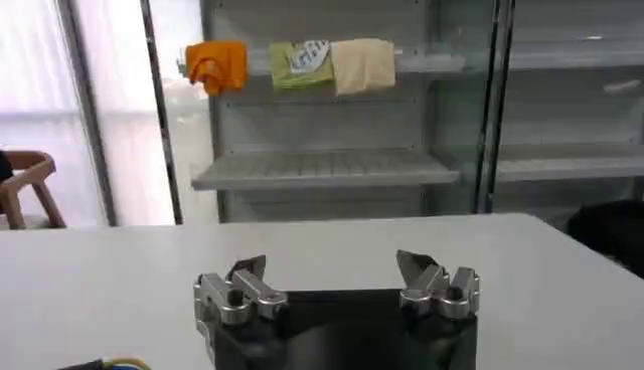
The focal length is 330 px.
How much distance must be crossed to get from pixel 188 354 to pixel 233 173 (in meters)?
0.915

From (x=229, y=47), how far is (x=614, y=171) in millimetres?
1338

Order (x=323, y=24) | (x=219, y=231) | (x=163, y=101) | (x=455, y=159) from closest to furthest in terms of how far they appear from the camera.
(x=219, y=231), (x=163, y=101), (x=455, y=159), (x=323, y=24)

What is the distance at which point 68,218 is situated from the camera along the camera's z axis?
1807 mm

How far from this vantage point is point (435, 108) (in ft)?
4.504

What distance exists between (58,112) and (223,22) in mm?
1020

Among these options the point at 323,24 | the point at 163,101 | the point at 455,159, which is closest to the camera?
the point at 163,101

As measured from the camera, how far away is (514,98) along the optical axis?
142.5 centimetres

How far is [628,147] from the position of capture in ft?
4.570

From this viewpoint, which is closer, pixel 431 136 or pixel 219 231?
pixel 219 231

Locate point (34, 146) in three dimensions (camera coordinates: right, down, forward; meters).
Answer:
(-1.508, -0.233, 1.707)

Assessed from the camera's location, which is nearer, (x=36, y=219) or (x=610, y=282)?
(x=610, y=282)

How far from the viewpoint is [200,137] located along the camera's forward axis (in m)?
1.471

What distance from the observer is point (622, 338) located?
30.1 centimetres

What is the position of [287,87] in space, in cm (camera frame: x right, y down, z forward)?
(-11.8, -31.7, 102.1)

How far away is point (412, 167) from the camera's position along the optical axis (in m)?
1.189

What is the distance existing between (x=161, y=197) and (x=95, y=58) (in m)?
0.727

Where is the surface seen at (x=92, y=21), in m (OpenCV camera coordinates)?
(-1.083, -0.786, 1.527)

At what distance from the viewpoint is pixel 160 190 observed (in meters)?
1.739

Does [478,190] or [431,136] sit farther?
[431,136]

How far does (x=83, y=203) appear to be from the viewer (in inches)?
70.31

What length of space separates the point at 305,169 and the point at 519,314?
913mm

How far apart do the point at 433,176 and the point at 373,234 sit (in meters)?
0.664
